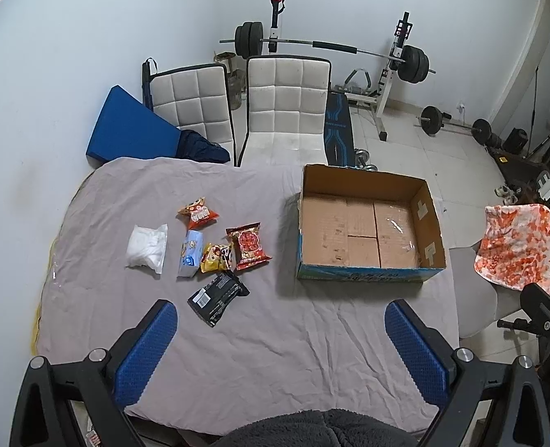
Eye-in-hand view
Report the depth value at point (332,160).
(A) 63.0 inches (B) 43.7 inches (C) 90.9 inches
A
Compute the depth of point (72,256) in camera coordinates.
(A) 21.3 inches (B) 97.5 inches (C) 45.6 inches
A
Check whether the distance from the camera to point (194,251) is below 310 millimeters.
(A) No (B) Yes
A
